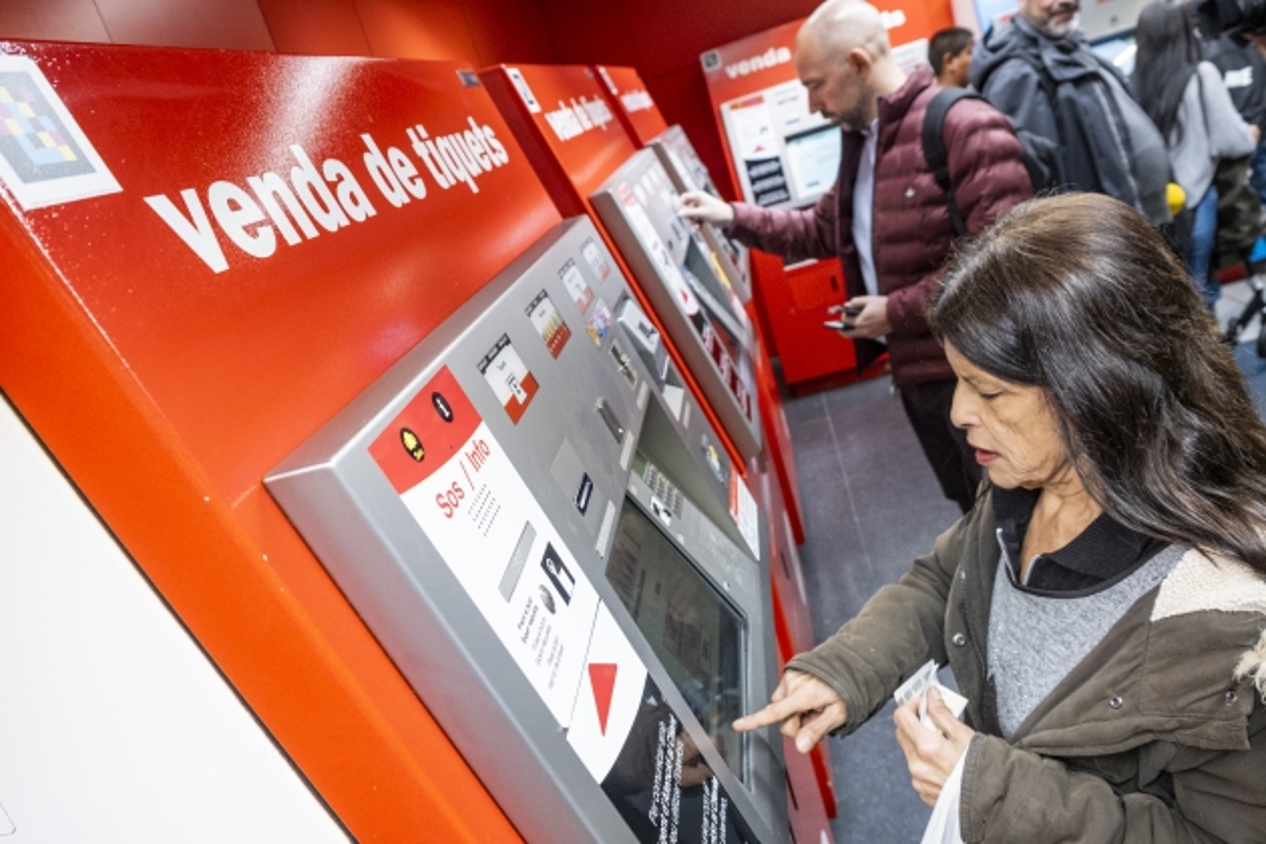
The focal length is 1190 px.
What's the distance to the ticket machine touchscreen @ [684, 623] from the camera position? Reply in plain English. 1.5m or so.
